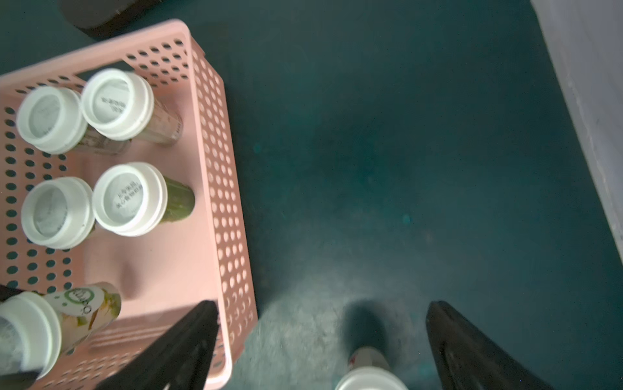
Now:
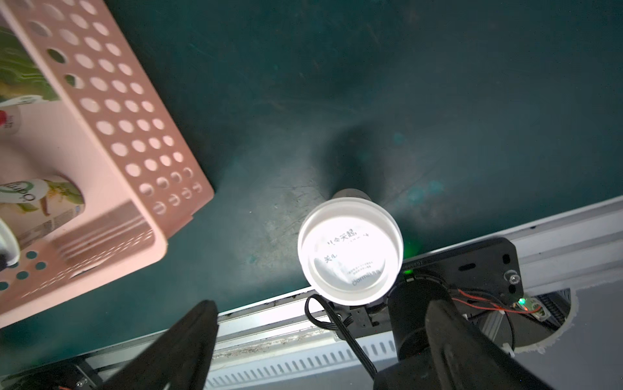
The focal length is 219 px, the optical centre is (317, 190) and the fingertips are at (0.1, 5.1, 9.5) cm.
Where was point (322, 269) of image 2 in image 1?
out of view
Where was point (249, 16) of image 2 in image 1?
[325, 208]
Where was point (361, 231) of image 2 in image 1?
out of view
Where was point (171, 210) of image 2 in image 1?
[237, 337]
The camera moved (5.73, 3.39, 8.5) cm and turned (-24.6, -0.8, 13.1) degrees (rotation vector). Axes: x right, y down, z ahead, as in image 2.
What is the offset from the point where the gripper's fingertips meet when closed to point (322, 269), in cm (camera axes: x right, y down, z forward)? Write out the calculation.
In image 1: out of view, so can't triangulate
Estimated depth ≈ 14.7 cm
Right of the camera ≈ 0.3 cm
Down from the camera ≈ 5.0 cm
From the fingertips = (right, down, depth) - fingertips = (0.3, 5.0, 14.7) - (0.1, 5.1, 9.5) = (0.2, -0.1, 5.2) cm
Between the fingers? no
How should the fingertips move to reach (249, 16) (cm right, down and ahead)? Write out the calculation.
In image 1: (325, 208)
Lens distortion: small, but non-square pixels can throw off triangulation
Estimated depth ≈ 17.6 cm
Right of the camera ≈ -5.5 cm
Down from the camera ≈ -13.1 cm
From the fingertips = (right, down, depth) - fingertips = (-5.5, -13.1, 17.6) - (0.1, 5.1, 9.5) = (-5.6, -18.2, 8.1) cm
Between the fingers? no
